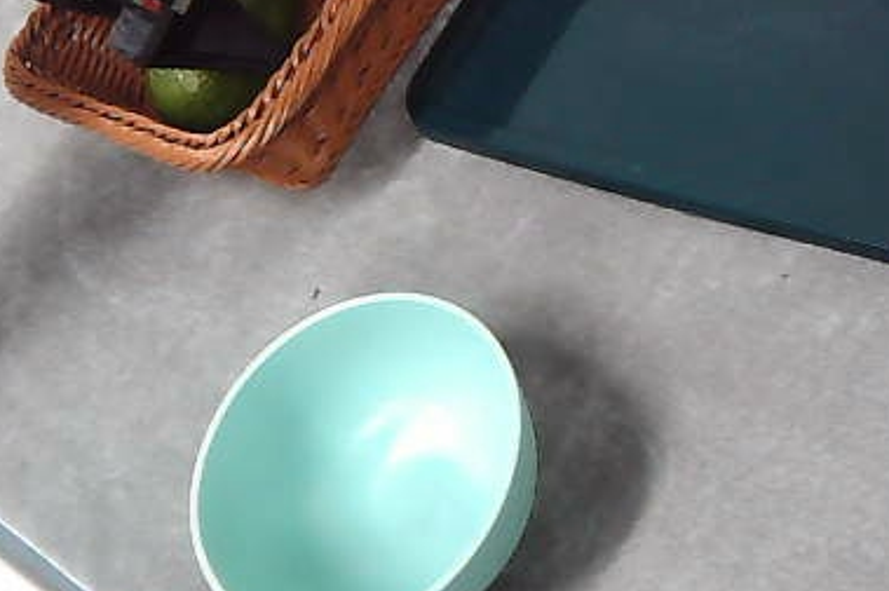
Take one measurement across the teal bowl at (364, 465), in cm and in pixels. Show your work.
Real size ≈ 11.6 cm
Edge pixels: (195, 467), (535, 467)
Apparent size = 535 - 195 = 340 px
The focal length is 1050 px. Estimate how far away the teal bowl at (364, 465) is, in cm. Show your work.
Depth = focal length * real size / apparent size = 1050 * 11.6 / 340 = 35.8 cm
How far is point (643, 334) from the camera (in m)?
0.38
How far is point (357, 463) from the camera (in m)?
0.39
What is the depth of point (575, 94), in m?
0.43
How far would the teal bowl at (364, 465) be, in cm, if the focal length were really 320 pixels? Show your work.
Depth = focal length * real size / apparent size = 320 * 11.6 / 340 = 10.9 cm
